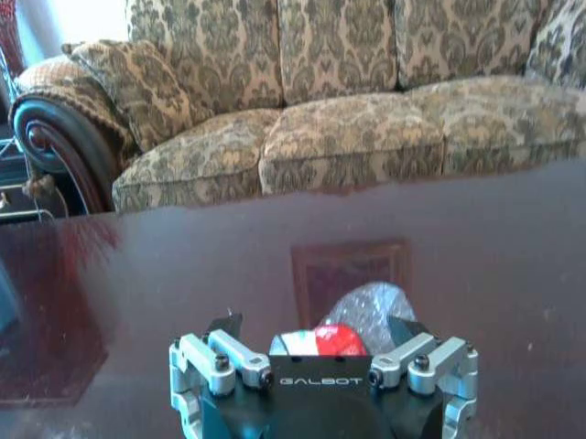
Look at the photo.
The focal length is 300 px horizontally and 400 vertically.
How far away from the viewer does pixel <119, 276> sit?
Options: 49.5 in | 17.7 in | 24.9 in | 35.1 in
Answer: 17.7 in
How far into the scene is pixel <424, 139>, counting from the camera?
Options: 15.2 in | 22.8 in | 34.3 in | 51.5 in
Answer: 34.3 in
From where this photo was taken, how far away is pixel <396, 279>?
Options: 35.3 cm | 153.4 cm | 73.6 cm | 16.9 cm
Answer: 35.3 cm
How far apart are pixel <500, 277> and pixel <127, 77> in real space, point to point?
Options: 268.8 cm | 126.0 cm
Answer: 126.0 cm
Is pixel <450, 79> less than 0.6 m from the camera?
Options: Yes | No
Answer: No
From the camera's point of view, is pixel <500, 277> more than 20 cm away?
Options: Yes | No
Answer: Yes
